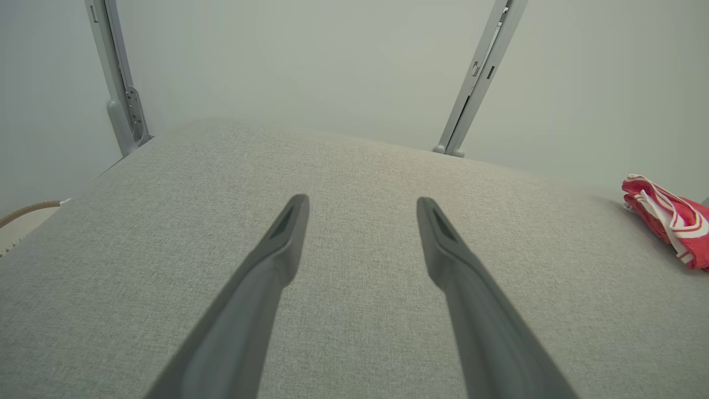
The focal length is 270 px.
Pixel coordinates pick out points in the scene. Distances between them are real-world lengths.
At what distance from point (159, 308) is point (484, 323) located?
24.4 centimetres

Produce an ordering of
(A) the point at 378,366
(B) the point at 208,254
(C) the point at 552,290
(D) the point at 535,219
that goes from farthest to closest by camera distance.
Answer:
1. (D) the point at 535,219
2. (C) the point at 552,290
3. (B) the point at 208,254
4. (A) the point at 378,366

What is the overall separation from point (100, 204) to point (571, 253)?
1.836 feet

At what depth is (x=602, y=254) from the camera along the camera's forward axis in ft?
1.15

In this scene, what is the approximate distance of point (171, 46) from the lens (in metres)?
0.73

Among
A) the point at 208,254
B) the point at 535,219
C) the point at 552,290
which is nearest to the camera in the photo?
the point at 208,254

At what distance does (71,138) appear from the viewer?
23.63 inches

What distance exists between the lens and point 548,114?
811 mm

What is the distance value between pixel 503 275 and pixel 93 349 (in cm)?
36.4

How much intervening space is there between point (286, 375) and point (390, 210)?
20.5cm

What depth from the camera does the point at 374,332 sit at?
0.22 meters

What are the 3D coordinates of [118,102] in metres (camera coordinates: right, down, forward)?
(-0.654, -0.242, 0.718)

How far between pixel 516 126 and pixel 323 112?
23.82 inches

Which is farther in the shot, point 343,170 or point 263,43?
point 263,43

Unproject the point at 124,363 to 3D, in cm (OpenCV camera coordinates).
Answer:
(-16.1, 12.2, 17.8)

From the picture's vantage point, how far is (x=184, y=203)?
0.29 metres

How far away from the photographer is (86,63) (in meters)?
0.59

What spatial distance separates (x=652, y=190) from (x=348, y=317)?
22.01 inches

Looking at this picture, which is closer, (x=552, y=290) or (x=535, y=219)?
(x=552, y=290)

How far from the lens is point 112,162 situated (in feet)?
2.46

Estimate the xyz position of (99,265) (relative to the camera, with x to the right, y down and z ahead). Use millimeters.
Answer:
(-222, 66, 224)

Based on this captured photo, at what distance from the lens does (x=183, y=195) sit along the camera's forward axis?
305mm

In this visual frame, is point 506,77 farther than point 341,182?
Yes
